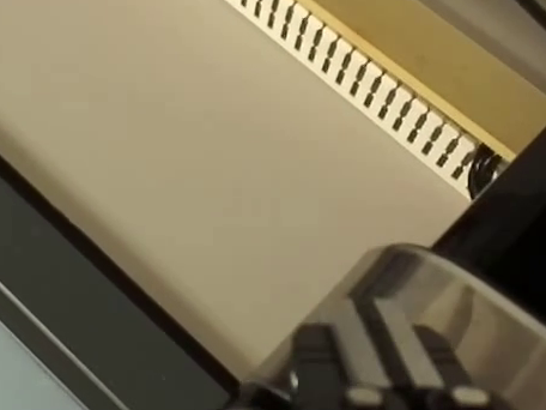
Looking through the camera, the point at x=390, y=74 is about 23.9 inches away.
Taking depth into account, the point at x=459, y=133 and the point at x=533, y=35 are 3.8 inches apart.
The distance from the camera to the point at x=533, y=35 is 25.0 inches.
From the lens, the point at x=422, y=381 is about 5.5 inches away.
